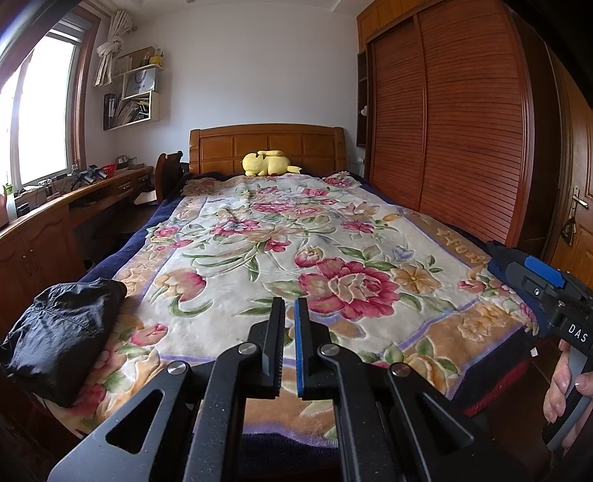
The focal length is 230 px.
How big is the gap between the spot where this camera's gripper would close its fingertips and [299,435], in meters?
0.217

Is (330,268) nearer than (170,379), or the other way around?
(170,379)

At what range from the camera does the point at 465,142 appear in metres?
0.733

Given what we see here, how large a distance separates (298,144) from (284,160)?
0.307m

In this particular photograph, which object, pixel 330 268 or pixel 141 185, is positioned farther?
pixel 141 185

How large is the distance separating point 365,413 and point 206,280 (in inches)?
22.79

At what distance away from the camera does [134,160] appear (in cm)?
165.3

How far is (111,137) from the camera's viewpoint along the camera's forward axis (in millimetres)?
1408

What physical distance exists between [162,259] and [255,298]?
38.4 cm

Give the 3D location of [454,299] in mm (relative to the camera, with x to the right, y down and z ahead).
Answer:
(427, 125, 469)

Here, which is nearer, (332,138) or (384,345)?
(384,345)

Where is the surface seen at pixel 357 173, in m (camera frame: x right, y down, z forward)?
(0.668, -0.768, 2.089)

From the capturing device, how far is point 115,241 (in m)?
1.100

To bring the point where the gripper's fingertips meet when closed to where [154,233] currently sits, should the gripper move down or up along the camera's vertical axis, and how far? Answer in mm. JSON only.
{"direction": "up", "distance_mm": 111}

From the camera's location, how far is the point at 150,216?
48.70 inches

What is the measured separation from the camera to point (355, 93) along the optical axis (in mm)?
1702

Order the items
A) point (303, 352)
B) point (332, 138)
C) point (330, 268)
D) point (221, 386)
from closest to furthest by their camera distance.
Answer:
point (221, 386)
point (303, 352)
point (330, 268)
point (332, 138)

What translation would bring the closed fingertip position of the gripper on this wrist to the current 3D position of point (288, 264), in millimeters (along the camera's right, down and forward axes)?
(-3, 4, 526)

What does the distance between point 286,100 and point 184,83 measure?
944mm

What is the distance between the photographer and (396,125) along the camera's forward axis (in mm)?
1245

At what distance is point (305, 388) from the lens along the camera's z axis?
0.067 meters

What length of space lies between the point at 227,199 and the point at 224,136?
2.618 feet

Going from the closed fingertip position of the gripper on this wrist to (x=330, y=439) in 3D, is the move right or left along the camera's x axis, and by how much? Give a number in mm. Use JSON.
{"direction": "right", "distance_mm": 51}

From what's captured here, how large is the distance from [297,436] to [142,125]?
234.7 centimetres

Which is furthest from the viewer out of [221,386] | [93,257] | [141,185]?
[141,185]

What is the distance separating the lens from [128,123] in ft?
4.457

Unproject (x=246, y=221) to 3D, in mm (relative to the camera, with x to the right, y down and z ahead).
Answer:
(-189, -131, 973)
